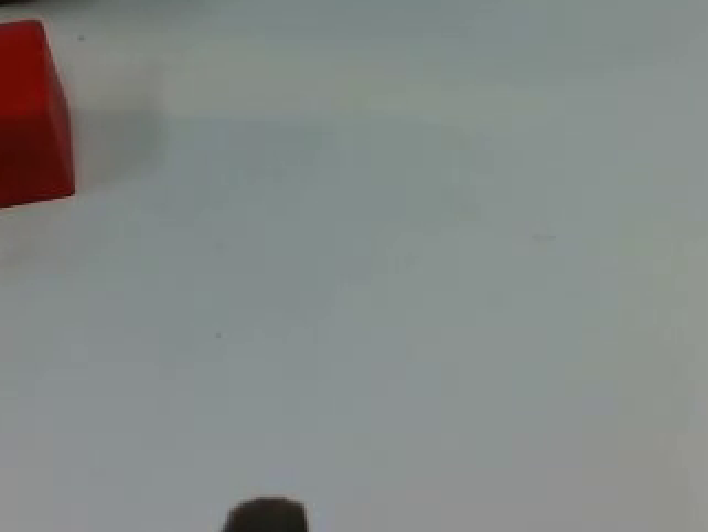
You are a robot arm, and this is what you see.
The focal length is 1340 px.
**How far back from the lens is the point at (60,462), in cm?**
43.8 cm.

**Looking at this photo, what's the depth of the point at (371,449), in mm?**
436 mm.

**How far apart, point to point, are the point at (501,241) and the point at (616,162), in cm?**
6.0 cm.

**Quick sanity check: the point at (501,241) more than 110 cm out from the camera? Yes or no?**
No.

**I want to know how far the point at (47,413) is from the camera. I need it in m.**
0.451 m.

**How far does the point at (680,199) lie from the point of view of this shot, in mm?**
496 mm.

